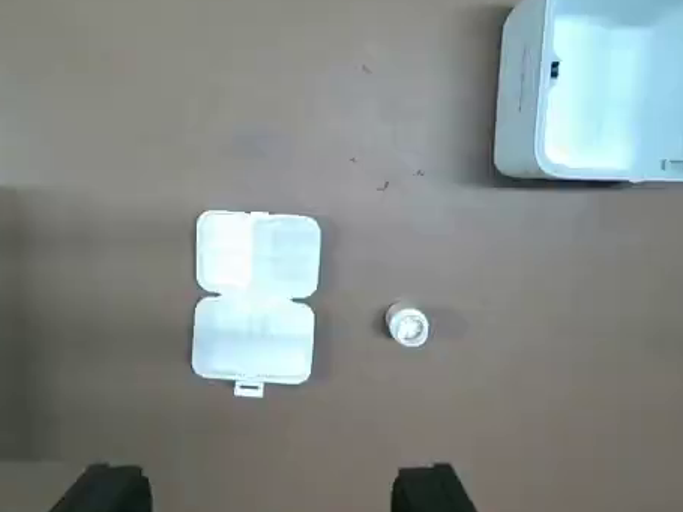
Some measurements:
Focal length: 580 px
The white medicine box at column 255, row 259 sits 0.522 m from the camera.
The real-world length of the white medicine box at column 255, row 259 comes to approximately 0.164 m.
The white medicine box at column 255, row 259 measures 0.100 m across.
